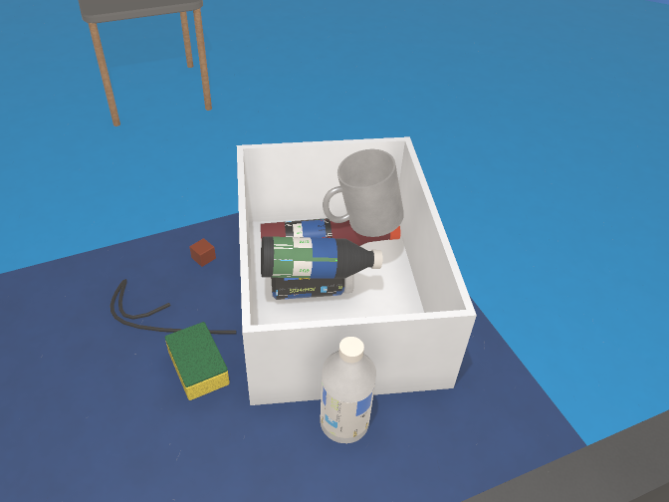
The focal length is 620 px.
Question: depth of the spot at pixel [496, 146] relative to the sponge located at [197, 361], how much more
Give it in m. A rough figure will do. Answer in JSON.
Answer: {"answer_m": 1.59}

Question: What's the range from the camera to the mug located at [372, 201], in m? A rough figure will do. Answer in JSON.
Answer: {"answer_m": 0.93}

Question: Is the spot at pixel [180, 345] farther from the camera than the bottle located at [346, 391], or is it the other way around? Answer in JSON.
Answer: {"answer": "spot at pixel [180, 345]"}

Question: What is the distance between the camera and the spot at pixel [559, 171], in m? A rough figure will do. Answer in JSON.
Answer: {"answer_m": 2.37}

Question: What's the camera's distance to the spot at pixel [363, 227], in m? A rough figure will do. Answer in JSON.
Answer: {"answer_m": 0.98}

Question: Is the spot at pixel [481, 314] less than 2 meters from the camera? Answer in JSON.
Answer: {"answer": true}

